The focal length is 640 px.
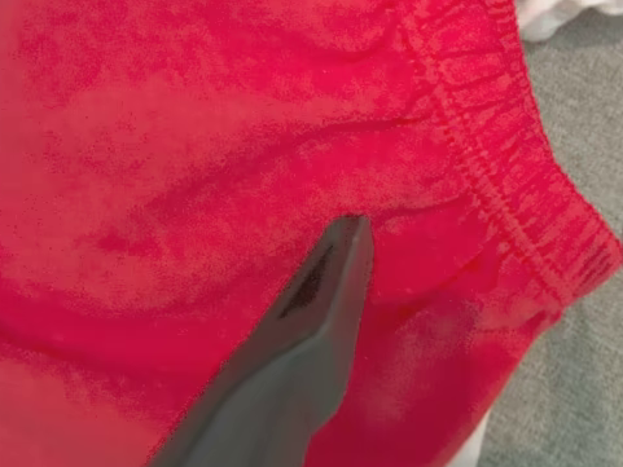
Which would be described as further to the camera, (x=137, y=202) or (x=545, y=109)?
(x=545, y=109)

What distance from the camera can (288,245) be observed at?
0.114 m

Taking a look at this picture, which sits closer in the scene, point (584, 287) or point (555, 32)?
point (584, 287)

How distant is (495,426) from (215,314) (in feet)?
0.222

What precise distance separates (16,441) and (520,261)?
3.63 inches

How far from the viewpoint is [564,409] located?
13.6 cm

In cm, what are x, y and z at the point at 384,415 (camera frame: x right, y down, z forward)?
(1.3, 3.3, 11.4)

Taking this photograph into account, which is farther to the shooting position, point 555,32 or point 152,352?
point 555,32

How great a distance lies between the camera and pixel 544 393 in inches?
5.41

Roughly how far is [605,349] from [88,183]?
4.34 inches

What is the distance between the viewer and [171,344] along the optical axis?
11.6 centimetres

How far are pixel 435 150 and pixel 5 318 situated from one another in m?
0.078

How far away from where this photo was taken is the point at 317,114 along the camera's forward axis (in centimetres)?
11.0

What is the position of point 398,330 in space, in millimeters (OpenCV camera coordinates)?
(16, 18, 117)

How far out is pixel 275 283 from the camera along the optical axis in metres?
0.114

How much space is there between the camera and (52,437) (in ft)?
0.391

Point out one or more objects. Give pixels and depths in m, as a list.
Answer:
- gathered hem [478, 109]: 0.112 m

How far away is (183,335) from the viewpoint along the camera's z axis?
0.116 meters
